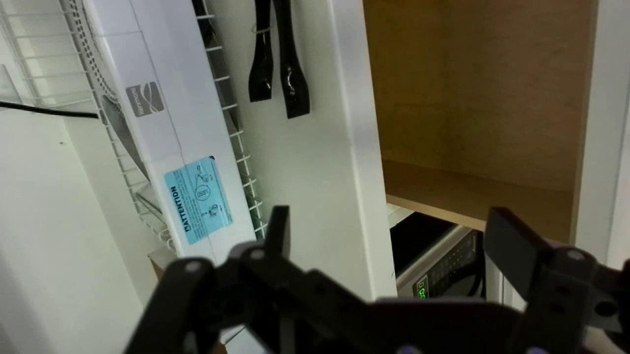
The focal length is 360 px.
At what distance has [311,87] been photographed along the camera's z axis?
0.347 metres

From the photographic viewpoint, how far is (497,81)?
0.373 meters

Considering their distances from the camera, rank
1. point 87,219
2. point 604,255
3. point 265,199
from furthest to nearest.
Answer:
1. point 87,219
2. point 265,199
3. point 604,255

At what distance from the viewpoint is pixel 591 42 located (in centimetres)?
21.3

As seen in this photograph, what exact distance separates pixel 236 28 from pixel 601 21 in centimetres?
32.9

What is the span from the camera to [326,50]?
313mm

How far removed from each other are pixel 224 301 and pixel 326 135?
0.861 ft

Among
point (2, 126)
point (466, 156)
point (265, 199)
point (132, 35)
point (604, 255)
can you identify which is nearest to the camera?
point (604, 255)

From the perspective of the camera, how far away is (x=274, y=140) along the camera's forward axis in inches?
17.17

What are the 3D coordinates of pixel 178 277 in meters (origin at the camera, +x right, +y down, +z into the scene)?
(-0.040, 0.028, 0.102)

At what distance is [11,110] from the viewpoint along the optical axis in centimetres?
65.5

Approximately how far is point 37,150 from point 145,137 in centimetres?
47.3

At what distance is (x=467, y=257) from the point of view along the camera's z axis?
2.029ft

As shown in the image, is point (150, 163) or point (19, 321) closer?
point (150, 163)

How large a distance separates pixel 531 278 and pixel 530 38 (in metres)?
0.296

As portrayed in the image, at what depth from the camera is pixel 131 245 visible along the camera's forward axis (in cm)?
80.3

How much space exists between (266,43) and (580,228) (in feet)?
1.022

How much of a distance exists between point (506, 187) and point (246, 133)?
32.2 centimetres

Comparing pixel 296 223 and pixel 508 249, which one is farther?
pixel 296 223

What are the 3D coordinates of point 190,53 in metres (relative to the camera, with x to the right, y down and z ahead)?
(-0.145, -0.142, 0.411)

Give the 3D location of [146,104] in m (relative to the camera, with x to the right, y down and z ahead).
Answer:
(-0.182, -0.078, 0.383)

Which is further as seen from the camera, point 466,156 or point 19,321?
point 19,321

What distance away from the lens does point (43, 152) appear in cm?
70.3
